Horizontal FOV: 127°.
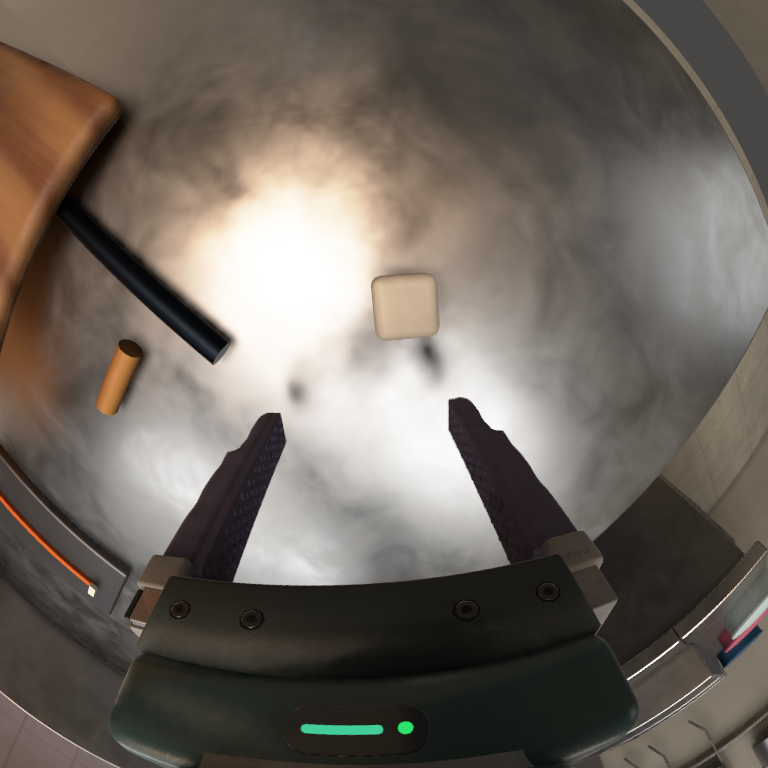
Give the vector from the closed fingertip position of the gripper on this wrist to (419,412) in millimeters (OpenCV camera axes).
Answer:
(30, -2, 33)

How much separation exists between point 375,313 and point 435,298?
28 mm

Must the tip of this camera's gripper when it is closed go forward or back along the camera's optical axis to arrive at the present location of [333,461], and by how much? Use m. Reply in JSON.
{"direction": "forward", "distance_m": 0.041}

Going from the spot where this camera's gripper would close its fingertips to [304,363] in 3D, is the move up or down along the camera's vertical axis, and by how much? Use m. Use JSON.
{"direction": "up", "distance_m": 0.029}

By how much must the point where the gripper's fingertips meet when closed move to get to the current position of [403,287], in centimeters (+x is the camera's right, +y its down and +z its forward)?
(1.8, -6.1, -1.9)

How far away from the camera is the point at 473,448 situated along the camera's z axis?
12.4cm

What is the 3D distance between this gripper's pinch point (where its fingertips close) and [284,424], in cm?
5.9

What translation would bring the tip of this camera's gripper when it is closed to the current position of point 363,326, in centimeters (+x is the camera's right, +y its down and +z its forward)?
(-0.2, -4.9, 1.6)

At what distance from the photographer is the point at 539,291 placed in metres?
0.180

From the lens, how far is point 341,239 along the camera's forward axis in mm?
167

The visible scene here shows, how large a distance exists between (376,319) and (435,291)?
0.097 feet

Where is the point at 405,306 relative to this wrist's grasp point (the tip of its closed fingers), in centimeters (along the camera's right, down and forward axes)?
(1.9, -5.3, -1.6)

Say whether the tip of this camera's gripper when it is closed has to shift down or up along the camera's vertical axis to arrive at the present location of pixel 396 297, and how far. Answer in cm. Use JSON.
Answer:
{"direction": "up", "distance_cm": 5.6}

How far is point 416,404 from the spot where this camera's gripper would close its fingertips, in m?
0.042

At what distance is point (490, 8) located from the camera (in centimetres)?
11.7

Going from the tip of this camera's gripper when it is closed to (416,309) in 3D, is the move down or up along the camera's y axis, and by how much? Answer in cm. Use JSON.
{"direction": "up", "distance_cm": 5.1}

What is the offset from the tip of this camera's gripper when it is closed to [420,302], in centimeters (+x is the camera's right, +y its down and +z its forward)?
(2.5, -5.4, -1.7)

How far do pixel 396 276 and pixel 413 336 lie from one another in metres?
0.028

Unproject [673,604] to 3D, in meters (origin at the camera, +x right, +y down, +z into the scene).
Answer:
(0.743, 0.566, 0.535)

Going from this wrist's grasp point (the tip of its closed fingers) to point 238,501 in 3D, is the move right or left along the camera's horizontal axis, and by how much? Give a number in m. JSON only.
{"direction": "left", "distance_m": 0.038}
